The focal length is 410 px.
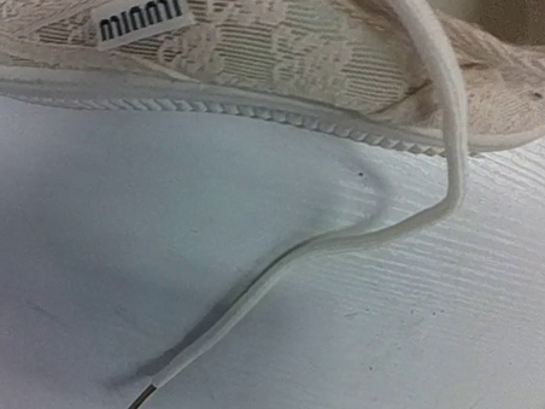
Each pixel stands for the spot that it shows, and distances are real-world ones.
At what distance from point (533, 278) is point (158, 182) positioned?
0.514 feet

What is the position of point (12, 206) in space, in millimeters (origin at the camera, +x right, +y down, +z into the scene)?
(-107, 0, 147)

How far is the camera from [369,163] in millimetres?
140

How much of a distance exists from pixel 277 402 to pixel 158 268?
0.255 ft

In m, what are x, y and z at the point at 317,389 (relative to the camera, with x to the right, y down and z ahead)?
(0.020, 0.078, 0.161)

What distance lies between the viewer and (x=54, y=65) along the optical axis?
9.1 cm

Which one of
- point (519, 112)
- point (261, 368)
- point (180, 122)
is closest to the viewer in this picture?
point (519, 112)

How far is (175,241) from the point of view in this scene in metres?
0.148

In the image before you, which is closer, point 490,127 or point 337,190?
point 490,127

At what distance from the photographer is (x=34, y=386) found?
0.548 feet

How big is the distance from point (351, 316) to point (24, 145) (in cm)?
14.6

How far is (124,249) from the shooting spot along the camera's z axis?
0.149m

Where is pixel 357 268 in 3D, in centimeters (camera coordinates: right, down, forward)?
(3.2, 2.3, 14.9)

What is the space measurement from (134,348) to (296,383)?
2.75 inches

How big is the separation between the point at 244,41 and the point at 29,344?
16.8 cm

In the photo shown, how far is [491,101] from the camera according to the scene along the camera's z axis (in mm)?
77

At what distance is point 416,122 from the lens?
0.275 feet

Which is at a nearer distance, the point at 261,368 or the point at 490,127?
the point at 490,127

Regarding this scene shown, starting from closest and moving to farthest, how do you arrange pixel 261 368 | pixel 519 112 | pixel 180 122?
pixel 519 112, pixel 180 122, pixel 261 368

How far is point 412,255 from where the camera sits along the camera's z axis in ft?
0.483

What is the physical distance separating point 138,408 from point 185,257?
0.082m

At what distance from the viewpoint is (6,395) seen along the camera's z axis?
0.170 metres

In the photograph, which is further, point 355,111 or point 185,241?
point 185,241
